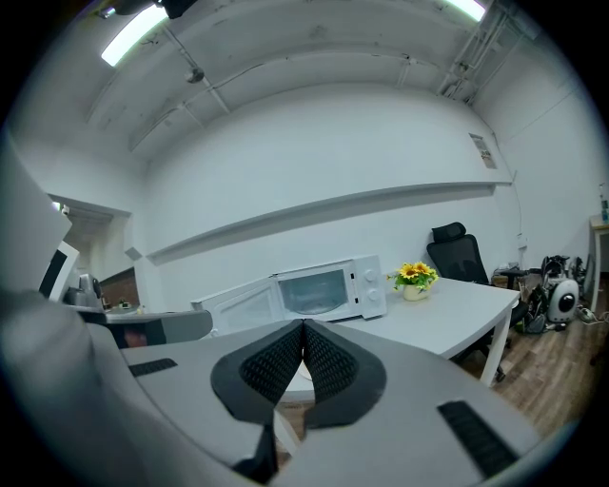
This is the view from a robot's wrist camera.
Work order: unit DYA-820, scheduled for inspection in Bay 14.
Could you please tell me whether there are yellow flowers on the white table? Yes, there are.
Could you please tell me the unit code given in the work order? The unit code in the work order is DYA-820.
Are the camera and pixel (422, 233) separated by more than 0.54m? yes
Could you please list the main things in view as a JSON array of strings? ["microwave", "potted yellow flowers", "white table", "black office chair", "gripper jaws", "ceiling lights"]
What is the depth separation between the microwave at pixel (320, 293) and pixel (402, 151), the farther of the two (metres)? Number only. 0.266
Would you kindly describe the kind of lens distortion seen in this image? Strong fisheye distortion with dark corners.
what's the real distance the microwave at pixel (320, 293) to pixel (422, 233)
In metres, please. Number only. 1.190
